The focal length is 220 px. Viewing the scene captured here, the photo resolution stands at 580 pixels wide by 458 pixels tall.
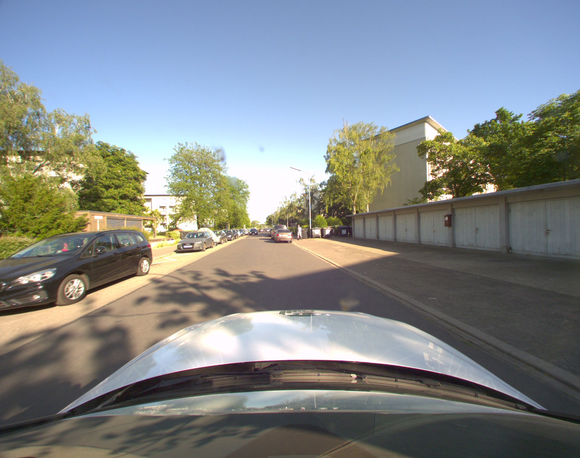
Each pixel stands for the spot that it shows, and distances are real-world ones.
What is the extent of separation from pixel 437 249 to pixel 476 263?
4.64m

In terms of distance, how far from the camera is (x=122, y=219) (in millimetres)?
21771

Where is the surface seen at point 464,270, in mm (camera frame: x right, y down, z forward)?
(5278, 1305, 6702)

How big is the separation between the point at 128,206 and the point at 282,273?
31.5 meters

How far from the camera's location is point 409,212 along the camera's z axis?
16516 millimetres

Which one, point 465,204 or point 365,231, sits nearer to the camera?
point 465,204

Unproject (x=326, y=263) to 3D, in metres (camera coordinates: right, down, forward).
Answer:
(1.42, 1.55, 9.55)

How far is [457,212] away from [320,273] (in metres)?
10.3

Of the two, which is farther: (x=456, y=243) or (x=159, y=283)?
(x=456, y=243)

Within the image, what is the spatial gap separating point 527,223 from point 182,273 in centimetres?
1409

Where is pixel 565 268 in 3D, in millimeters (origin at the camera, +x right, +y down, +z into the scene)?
(8389, 1244, 6698)

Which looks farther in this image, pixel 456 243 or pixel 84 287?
pixel 456 243

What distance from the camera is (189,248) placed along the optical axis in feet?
47.8

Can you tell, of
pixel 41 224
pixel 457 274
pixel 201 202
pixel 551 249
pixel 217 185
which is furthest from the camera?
pixel 217 185

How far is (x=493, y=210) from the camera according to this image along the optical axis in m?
10.5

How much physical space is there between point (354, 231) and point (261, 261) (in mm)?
18973

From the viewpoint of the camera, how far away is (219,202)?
42308 millimetres

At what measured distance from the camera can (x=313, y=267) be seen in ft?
27.9

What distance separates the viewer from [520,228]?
31.1 ft

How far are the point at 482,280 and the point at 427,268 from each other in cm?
172

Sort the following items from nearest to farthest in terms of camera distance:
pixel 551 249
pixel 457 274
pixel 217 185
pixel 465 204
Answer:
1. pixel 457 274
2. pixel 551 249
3. pixel 465 204
4. pixel 217 185

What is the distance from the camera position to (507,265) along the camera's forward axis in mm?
7503

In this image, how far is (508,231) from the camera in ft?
32.5
